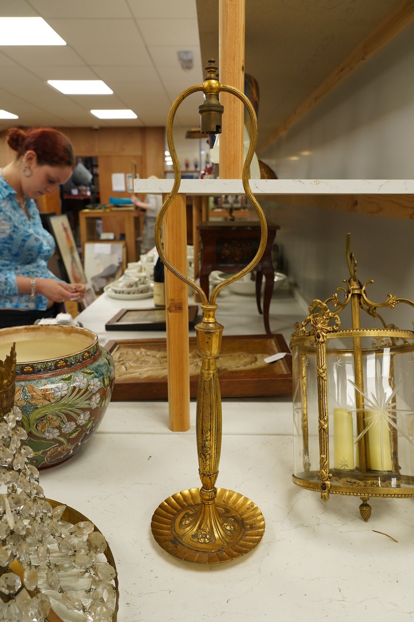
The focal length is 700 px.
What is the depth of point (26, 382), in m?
1.02
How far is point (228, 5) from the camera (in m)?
1.23
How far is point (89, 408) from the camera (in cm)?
106.0
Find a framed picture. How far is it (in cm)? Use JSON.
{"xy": [230, 366], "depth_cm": 155.7}
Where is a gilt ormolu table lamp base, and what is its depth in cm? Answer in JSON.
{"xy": [207, 504], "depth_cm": 94.8}
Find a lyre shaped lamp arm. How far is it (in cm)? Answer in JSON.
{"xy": [244, 185], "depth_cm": 87.7}
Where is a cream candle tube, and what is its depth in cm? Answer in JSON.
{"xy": [343, 439], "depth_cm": 98.9}
